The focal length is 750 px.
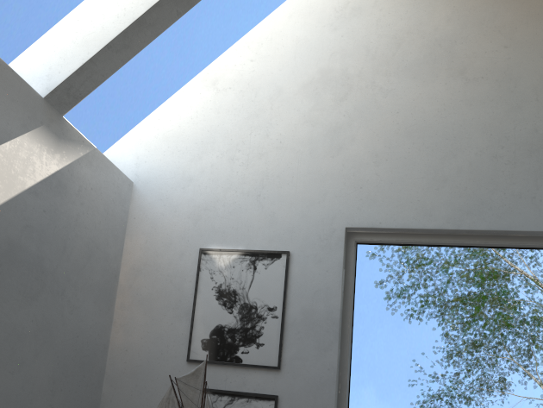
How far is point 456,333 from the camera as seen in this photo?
3.55m

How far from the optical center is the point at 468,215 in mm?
3635

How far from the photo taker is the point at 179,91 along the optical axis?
13.9 ft

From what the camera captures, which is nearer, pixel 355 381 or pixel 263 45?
pixel 355 381

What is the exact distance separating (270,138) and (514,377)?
1639 mm

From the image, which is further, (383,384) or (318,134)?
(318,134)

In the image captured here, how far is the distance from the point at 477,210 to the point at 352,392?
40.8 inches

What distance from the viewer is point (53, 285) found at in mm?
3263

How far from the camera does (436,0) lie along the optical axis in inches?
160

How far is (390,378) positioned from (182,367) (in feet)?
3.28

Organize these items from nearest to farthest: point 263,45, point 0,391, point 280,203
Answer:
1. point 0,391
2. point 280,203
3. point 263,45

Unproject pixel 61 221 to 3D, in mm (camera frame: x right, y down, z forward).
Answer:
(-951, 78, 3339)

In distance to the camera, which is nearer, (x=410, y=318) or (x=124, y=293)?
(x=410, y=318)

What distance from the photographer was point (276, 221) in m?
3.84

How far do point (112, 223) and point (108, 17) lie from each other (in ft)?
3.61

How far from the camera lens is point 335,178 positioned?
385 centimetres

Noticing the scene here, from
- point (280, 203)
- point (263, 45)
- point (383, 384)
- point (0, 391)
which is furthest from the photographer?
point (263, 45)

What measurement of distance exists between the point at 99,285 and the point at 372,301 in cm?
134

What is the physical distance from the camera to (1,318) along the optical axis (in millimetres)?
2875

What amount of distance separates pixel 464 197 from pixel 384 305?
2.09ft

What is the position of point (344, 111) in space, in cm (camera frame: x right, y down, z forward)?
(37, -47, 396)

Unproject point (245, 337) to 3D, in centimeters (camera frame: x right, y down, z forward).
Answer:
(-14, 65, 366)

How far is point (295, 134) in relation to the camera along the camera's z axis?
398 cm
